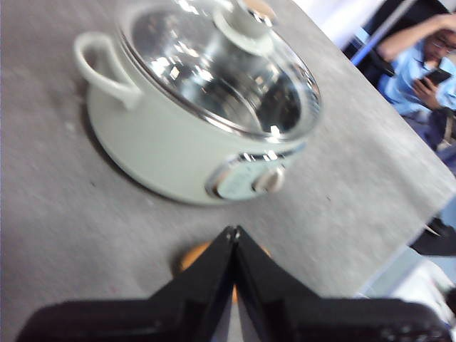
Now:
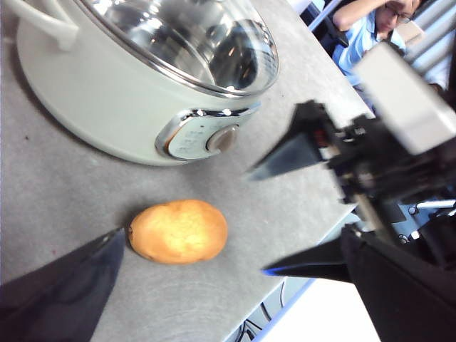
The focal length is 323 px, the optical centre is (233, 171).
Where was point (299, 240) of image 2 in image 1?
[351, 281]
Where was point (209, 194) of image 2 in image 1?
[256, 233]
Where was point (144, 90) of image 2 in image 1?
[196, 139]
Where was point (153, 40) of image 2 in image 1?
[203, 90]
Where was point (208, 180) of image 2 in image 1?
[254, 219]
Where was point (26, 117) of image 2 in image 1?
[93, 164]
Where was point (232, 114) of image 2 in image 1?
[277, 157]
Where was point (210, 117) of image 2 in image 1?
[256, 161]
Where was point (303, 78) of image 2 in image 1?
[348, 111]
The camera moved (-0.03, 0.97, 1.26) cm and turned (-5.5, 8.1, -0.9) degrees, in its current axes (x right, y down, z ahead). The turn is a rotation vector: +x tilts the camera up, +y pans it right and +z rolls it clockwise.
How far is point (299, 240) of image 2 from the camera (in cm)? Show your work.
Match in image 1: (351, 281)
Lens distortion: small
With the camera's turn undone = (351, 281) rotated by (5.5, -8.1, 0.9) degrees = (298, 245)
Parallax in y = 245 - 240 = 5 px, too small to triangulate
Depth by eye ~ 45.1 cm
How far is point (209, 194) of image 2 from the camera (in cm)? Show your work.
Match in image 1: (256, 233)
Lens distortion: small
With the camera's turn undone = (256, 233) rotated by (5.5, -8.1, 0.9) degrees = (210, 201)
Parallax in y = 201 - 194 = 7 px, too small to triangulate
Depth by eye ~ 39.4 cm
